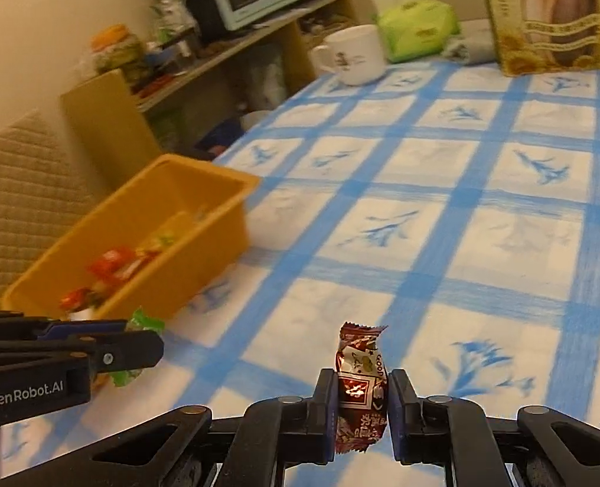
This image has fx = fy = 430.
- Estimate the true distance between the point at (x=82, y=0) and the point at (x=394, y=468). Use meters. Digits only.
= 1.41
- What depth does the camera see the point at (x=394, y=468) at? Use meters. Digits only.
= 0.22
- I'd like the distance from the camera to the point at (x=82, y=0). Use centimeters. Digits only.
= 107
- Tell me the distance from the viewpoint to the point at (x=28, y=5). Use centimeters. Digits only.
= 95
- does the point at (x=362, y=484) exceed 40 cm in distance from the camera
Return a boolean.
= False
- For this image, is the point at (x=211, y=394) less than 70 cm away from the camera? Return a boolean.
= True
